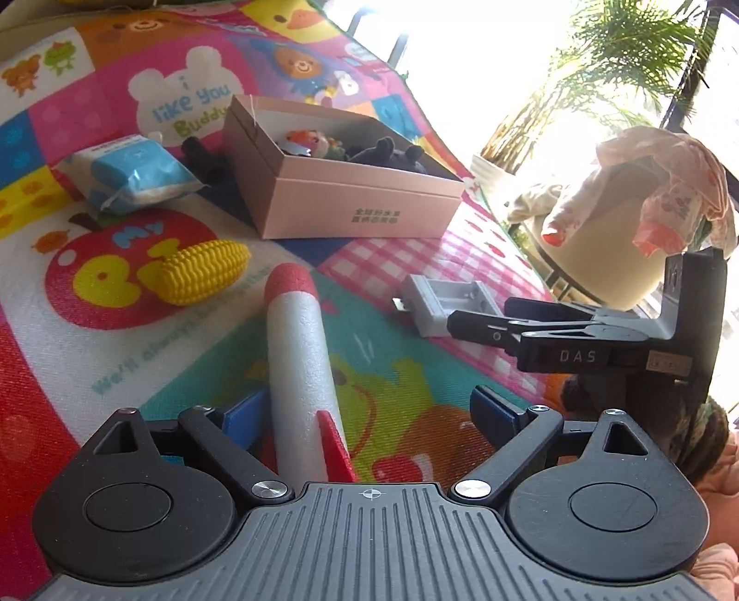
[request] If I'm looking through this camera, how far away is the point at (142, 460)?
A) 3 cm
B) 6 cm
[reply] B) 6 cm
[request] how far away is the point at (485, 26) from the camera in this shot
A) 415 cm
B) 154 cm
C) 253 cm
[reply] B) 154 cm
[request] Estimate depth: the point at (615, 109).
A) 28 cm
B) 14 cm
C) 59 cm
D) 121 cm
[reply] D) 121 cm
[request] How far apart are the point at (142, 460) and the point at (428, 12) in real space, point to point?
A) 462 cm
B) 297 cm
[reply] B) 297 cm
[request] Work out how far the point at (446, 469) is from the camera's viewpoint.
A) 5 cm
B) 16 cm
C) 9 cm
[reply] B) 16 cm
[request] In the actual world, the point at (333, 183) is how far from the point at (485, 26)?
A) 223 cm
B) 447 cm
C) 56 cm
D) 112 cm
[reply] A) 223 cm
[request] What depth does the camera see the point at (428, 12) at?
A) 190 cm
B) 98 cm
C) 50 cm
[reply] A) 190 cm
